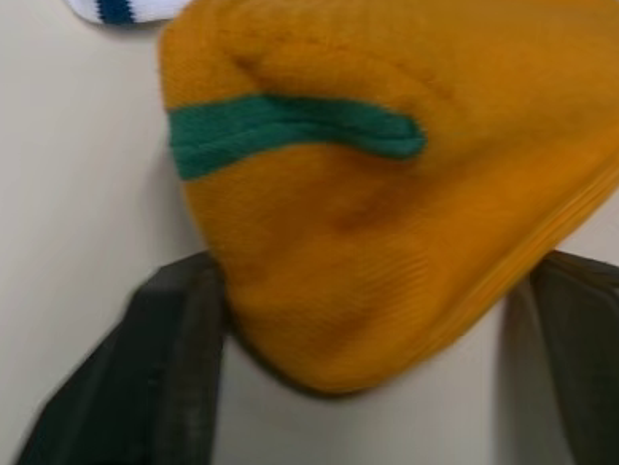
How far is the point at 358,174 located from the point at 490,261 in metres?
0.024

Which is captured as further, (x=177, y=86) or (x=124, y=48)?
(x=124, y=48)

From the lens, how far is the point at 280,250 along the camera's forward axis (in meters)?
0.083

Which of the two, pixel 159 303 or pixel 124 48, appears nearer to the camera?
pixel 159 303

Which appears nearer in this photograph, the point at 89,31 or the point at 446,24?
the point at 446,24

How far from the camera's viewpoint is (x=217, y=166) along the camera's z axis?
0.076 metres

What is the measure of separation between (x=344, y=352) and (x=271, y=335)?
1.0 centimetres

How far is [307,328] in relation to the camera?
84 millimetres

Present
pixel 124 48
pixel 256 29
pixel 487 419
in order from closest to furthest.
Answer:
pixel 256 29 → pixel 487 419 → pixel 124 48

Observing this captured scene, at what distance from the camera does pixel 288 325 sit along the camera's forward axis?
85 millimetres

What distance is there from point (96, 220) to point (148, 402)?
0.206 ft

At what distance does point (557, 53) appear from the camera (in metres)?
0.087

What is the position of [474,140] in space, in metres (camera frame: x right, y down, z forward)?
(0.020, -0.011, 0.076)

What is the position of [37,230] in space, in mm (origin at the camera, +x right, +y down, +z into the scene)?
(-50, 0, 118)

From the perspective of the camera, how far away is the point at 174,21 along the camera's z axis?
73 millimetres

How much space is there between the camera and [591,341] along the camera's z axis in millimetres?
75

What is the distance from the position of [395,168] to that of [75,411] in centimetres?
4.4

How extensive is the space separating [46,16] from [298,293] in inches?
4.02

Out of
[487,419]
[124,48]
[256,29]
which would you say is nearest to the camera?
[256,29]

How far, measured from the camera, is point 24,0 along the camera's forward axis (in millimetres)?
146

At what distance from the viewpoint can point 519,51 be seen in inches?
3.29

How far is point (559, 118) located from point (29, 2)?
122 millimetres

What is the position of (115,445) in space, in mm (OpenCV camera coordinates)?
(-18, 20, 60)
